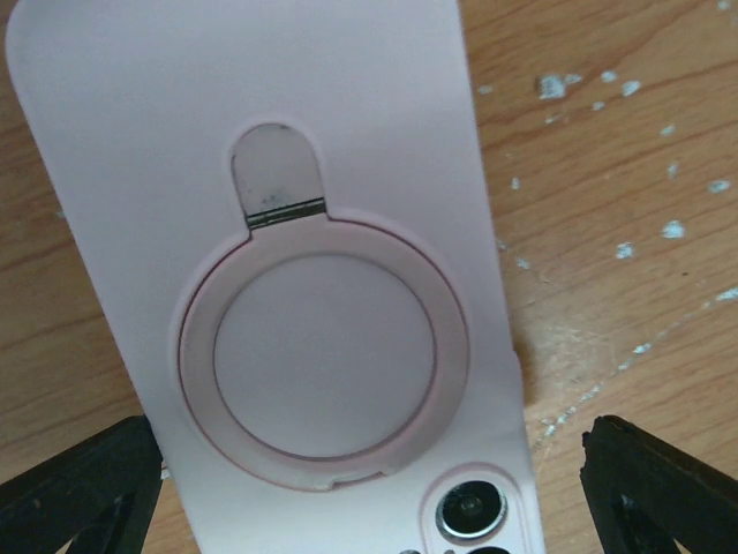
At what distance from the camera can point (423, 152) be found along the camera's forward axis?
0.08 meters

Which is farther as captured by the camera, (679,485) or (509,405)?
(509,405)

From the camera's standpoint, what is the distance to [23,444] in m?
0.10

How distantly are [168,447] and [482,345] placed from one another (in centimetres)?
6.6

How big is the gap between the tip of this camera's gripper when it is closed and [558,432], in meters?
0.05

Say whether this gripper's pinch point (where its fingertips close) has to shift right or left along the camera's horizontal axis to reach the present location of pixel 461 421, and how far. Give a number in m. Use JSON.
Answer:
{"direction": "right", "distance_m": 0.019}

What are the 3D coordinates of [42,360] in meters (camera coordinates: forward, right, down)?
(0.094, -0.068, 0.017)

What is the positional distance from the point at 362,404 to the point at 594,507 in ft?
0.17

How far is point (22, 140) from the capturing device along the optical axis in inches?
3.30

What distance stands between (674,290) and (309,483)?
0.309 ft

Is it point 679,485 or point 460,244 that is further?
point 460,244

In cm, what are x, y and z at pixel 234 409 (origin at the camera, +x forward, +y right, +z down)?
(8.9, -2.6, 2.6)

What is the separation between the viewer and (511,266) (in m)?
0.10

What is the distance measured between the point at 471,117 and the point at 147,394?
8.0cm

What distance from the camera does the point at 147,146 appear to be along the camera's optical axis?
0.08 meters

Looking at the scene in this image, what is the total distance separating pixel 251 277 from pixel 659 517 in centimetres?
7.8

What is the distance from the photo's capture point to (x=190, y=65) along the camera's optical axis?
0.07 metres

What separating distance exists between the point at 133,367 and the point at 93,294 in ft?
0.06

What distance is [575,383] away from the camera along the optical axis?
0.11 m

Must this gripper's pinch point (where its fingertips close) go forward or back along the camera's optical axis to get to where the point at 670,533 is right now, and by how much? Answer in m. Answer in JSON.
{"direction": "back", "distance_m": 0.026}

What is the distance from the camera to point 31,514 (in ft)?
0.20

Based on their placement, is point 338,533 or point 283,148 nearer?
point 283,148

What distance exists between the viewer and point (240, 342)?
86 millimetres

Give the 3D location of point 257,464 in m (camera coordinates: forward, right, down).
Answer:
(0.092, -0.022, 0.038)

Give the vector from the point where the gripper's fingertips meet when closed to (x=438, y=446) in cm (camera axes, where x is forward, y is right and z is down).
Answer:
(0.0, 1.4, 0.1)
